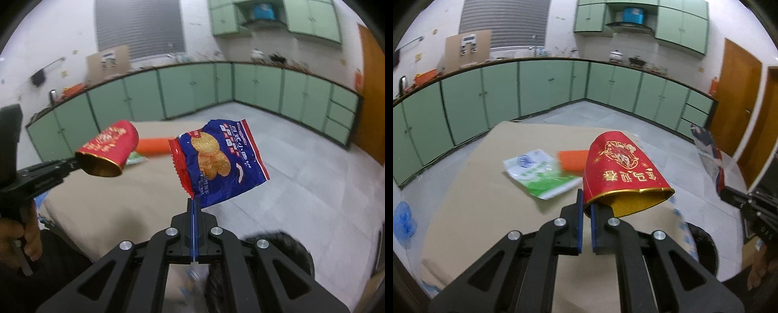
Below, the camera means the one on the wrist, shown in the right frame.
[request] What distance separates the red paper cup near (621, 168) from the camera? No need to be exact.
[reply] 0.12 m
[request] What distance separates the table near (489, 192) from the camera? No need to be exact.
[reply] 0.27 m
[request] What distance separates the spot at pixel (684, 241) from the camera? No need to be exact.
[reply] 0.22 m
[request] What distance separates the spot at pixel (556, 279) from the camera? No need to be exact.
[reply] 0.16 m
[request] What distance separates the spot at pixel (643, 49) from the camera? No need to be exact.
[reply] 1.95 m
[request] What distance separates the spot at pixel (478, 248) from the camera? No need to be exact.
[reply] 0.17 m
